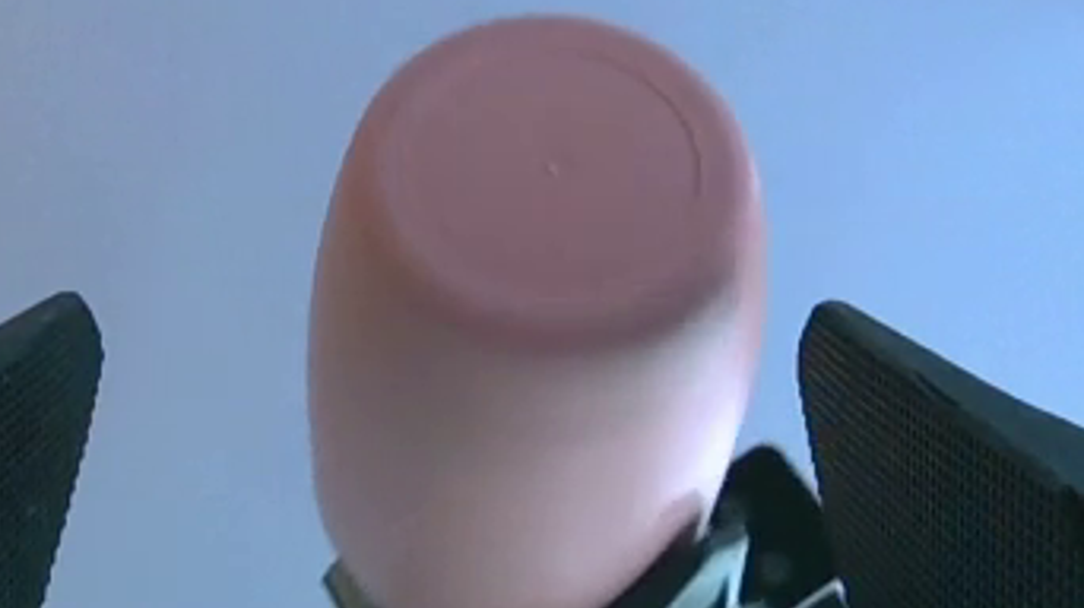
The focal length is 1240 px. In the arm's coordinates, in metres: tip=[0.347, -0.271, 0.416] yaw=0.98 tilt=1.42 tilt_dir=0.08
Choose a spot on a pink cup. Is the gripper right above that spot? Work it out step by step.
Pink cup: pixel (540, 286)
Where the gripper would land: (443, 324)
Error right in the picture ≈ 0.007 m
Error up in the picture ≈ -0.003 m
Picture right, in the arm's axes = (cos(yaw), sin(yaw)) = (cos(0.98), sin(0.98)) = (0.557, 0.830)
Picture up, in the arm's axes = (-sin(yaw), cos(yaw)) = (-0.830, 0.557)
Move = error right × picture right + error up × picture up = 0.007 × (0.557, 0.830) + (-0.003) × (-0.830, 0.557) = (0.006, 0.004) m
New position = tip + move = (0.347, -0.271) + (0.006, 0.004) = (0.353, -0.267) m
Distance to move = √(0.006² + 0.004²) = 0.007 m
Lined up (within 0.02 m)? 0.007 < 0.02, so yes
